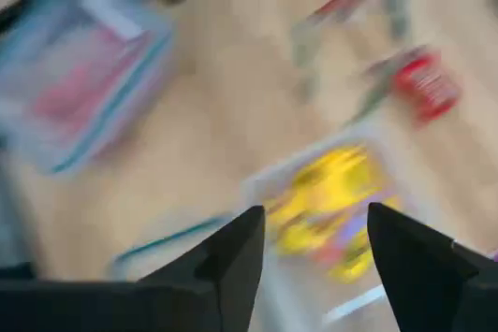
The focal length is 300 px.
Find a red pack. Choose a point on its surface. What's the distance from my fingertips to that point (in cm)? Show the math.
Where the fingertips would meet: pixel (320, 221), depth ≈ 10.9 cm
Red pack: pixel (421, 80), depth ≈ 41.6 cm
Forward = object depth - fingertip depth = 41.6 - 10.9 = 30.7 cm
Right of the fingertips ≈ 17.0 cm
Down from the fingertips ≈ -14.1 cm
Total distance = sqrt(forward^2 + right^2 + down^2) = sqrt(30.7^2 + 17.0^2 + (-14.1)^2) = 37.8 cm
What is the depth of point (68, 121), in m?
0.35
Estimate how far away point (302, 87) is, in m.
0.42
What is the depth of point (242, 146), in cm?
41.3
